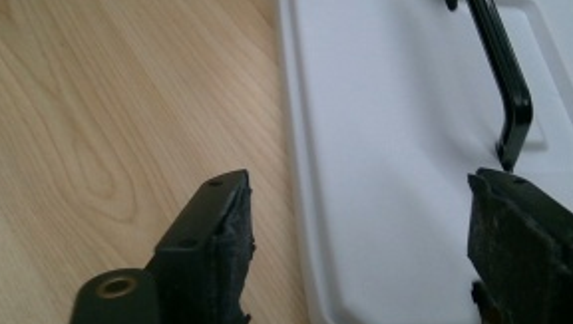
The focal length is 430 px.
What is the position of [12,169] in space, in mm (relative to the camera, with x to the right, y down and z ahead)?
(-107, 3, 180)

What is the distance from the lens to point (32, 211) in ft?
0.57

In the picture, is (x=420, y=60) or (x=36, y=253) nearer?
(x=36, y=253)

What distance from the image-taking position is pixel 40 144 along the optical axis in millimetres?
186

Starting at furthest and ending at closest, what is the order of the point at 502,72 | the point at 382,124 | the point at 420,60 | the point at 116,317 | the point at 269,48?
the point at 269,48, the point at 420,60, the point at 382,124, the point at 502,72, the point at 116,317

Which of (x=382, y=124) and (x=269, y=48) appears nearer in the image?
(x=382, y=124)

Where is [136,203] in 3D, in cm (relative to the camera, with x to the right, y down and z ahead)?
(-6.0, 1.7, 18.0)

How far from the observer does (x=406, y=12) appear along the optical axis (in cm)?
21.8

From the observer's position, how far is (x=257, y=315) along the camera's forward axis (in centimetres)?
16.7

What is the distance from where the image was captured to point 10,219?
0.17 m

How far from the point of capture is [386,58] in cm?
20.1

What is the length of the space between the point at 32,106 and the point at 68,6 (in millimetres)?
59

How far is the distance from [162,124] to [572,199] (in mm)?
185

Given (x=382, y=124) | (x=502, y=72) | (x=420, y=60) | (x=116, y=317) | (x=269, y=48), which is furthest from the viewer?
(x=269, y=48)

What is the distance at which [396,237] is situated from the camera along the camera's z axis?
0.16m

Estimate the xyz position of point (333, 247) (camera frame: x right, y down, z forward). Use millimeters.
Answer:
(17, 31, 154)

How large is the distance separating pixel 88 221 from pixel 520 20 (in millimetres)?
243

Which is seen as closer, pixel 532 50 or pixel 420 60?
pixel 420 60

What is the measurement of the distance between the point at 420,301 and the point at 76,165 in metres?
0.14

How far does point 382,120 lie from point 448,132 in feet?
0.10

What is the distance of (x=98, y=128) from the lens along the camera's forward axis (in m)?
0.19

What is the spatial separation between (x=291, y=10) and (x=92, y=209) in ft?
0.41

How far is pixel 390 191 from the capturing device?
16.7 centimetres
